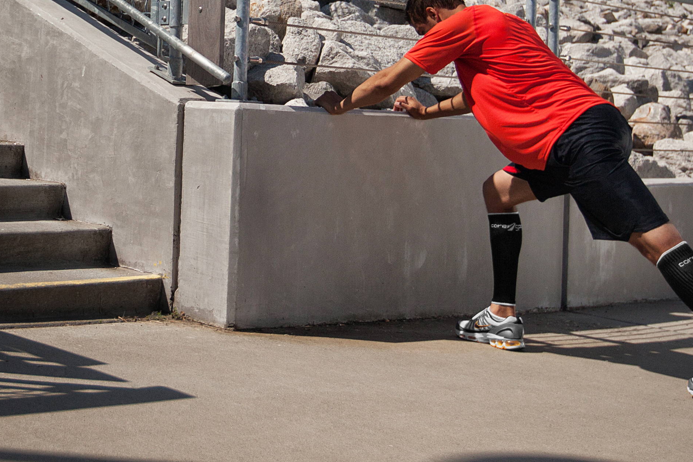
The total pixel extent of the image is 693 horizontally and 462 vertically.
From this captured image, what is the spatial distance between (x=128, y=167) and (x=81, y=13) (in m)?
1.23

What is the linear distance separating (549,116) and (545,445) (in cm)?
145

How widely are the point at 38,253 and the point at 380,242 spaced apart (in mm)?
1676

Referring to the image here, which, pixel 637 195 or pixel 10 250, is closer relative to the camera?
pixel 637 195

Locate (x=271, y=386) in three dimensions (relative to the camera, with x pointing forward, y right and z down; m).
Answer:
(3.29, -0.27, 0.55)

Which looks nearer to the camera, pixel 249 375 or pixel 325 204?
pixel 249 375

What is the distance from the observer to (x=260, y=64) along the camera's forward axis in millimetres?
5357

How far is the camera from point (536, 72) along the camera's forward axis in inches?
150

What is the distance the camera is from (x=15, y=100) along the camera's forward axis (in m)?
5.28

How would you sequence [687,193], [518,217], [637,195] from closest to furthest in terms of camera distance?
[637,195] → [518,217] → [687,193]

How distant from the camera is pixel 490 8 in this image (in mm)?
3939

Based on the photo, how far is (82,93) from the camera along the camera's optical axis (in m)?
4.81

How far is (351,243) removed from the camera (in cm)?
451

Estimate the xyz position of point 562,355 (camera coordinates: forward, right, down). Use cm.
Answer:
(425, 99, 57)

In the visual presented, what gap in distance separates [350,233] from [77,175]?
1539 millimetres

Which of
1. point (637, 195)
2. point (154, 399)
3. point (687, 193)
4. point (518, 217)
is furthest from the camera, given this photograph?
point (687, 193)

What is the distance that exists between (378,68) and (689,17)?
9.23 m

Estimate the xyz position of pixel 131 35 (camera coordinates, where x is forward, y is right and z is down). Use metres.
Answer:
(5.14, -1.21, -1.10)

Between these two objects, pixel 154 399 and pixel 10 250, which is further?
pixel 10 250

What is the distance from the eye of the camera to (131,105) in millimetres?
4520

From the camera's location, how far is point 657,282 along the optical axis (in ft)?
19.8

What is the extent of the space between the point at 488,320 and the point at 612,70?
261 inches

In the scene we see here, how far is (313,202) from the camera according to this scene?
14.3ft
